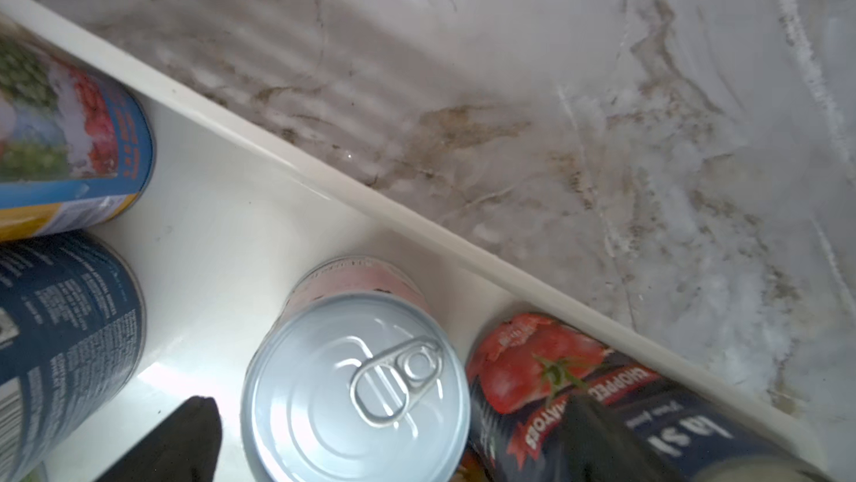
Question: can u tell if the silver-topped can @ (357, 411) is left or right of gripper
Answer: Left

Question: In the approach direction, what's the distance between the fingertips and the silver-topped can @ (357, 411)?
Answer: 2.2 cm

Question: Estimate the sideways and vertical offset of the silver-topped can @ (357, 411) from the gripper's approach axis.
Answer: Left by 1.3 cm; down by 2.9 cm

